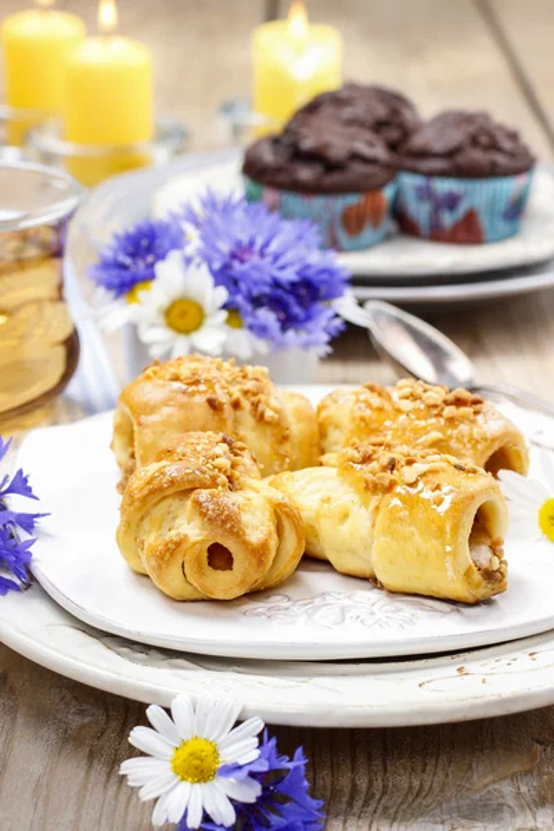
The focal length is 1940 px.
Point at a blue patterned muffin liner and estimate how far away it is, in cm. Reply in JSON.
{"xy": [334, 212], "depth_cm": 92.6}
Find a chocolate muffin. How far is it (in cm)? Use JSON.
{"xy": [326, 177], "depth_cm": 92.9}
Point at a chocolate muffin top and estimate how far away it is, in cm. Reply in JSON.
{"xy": [322, 158], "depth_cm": 93.9}
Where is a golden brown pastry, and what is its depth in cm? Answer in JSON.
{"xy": [405, 521], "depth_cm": 61.7}
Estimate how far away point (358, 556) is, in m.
0.627
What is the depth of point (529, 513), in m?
0.664
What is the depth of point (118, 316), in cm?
77.6
